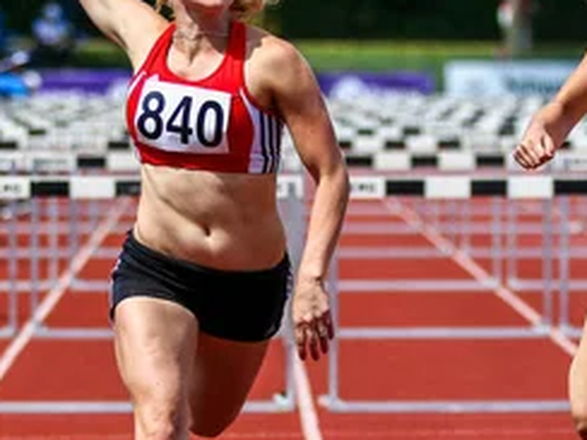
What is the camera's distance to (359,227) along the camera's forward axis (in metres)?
28.0

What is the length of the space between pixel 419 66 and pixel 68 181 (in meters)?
42.6

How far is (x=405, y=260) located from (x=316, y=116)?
630 inches

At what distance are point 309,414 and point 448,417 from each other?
629 millimetres

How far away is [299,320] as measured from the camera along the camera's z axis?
22.9 ft

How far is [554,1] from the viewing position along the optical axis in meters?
70.2

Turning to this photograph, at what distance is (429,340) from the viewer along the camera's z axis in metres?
16.6

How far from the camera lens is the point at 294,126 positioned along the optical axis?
731cm

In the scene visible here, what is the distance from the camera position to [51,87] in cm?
4584

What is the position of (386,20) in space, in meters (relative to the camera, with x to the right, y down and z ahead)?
(2.21, -4.76, 71.06)

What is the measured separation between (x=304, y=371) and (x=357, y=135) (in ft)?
22.5

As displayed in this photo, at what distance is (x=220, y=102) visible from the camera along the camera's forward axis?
725 cm

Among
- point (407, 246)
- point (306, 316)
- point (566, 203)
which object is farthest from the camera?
point (407, 246)

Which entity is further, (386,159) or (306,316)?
(386,159)

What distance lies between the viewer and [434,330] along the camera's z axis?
644 inches

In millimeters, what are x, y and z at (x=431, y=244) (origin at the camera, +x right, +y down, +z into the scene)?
(1174, 204, 25299)

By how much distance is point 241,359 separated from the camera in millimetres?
7482

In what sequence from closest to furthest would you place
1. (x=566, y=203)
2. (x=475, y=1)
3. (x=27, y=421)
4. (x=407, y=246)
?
(x=27, y=421)
(x=566, y=203)
(x=407, y=246)
(x=475, y=1)

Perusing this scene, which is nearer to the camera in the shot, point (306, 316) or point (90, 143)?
point (306, 316)

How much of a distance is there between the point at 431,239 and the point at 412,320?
7.77 metres

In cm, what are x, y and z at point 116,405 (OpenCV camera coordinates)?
(-78, 82, 1315)

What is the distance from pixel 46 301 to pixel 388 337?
3.20 meters

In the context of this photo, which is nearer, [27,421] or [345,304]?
[27,421]
